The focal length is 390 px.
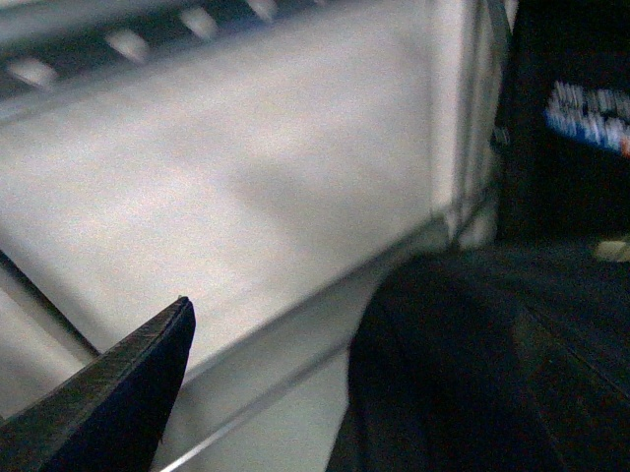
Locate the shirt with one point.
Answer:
(492, 374)

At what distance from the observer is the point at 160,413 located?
86 mm

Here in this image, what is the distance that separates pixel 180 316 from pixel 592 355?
8.8cm

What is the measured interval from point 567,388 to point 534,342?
0.041 feet

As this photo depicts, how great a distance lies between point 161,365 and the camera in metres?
0.082

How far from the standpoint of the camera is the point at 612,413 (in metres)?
0.070

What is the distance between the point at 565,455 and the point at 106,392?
0.299 ft

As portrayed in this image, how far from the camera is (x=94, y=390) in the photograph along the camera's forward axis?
6.7 centimetres

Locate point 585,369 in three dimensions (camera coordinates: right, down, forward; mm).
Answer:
(53, 25, 76)

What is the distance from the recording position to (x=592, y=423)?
0.245 ft

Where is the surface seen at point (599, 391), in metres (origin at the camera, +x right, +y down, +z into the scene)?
(0.053, 0.028, 0.073)

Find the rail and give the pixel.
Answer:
[119, 44]

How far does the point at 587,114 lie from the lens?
556 mm

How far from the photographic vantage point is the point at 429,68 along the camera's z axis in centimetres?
87.8

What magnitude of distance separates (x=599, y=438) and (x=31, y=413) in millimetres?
99

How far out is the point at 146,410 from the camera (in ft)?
0.256
